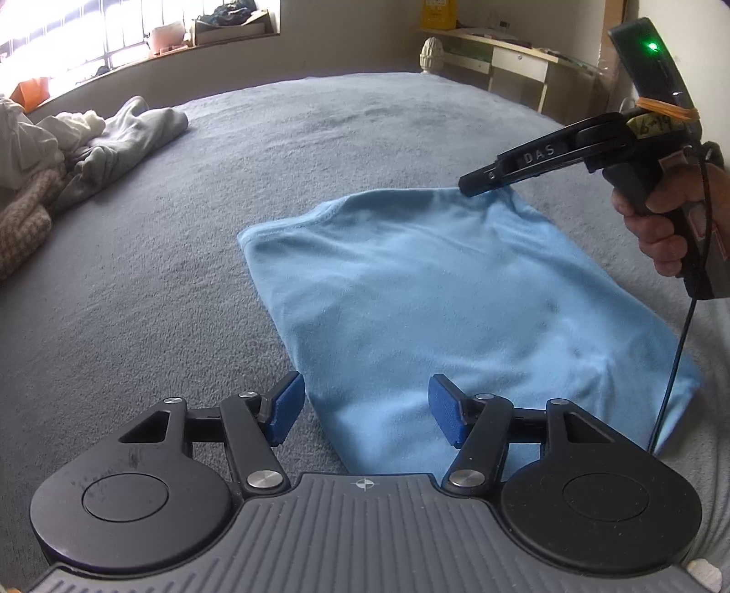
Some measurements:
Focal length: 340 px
**Which of the spot at pixel 490,536 and the spot at pixel 166,232 is at the greater distance from the camera?**
The spot at pixel 166,232.

**In the actual world, the spot at pixel 234,34 is how far from the spot at pixel 490,536? Answer in centimetres.**
180.3 cm.

**which one is more distant the spot at pixel 234,34 or the spot at pixel 144,275**
The spot at pixel 234,34.

**Straight-line distance, the spot at pixel 166,232 to the spot at pixel 441,147? Answer in centimetres.**
35.4 cm.

**I'd like the distance from the camera to the spot at pixel 327,75. Answer in centimetres.**
140.0 cm.

**Estimate the distance between the camera and the spot at pixel 429,229. Answer in centimetres.**
25.9 cm.

